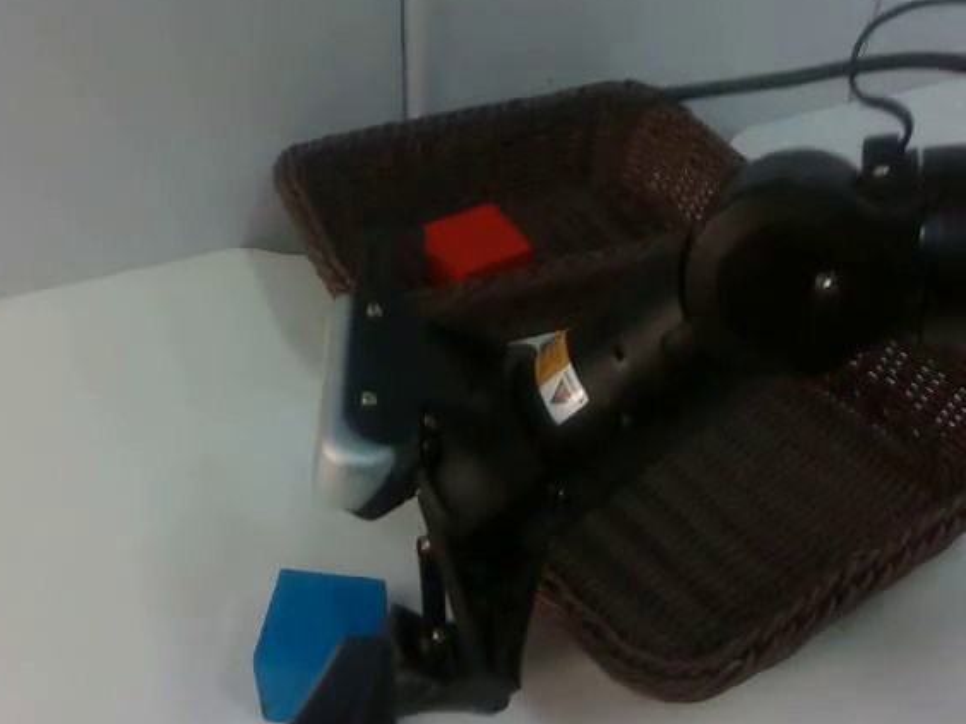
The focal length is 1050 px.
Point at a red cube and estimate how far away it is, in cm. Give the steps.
Location: (475, 245)
Edges: (425, 259), (520, 229)
Size in the image = √((520 − 425)² + (259 − 229)²) = 100 px
Physical size ≈ 6.0 cm
Distance from the camera = focal length × physical size / size in the image = 1050 × 6.0 / 100 = 63.0 cm
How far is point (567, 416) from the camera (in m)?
0.348
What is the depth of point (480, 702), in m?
0.376
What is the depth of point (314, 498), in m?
0.568
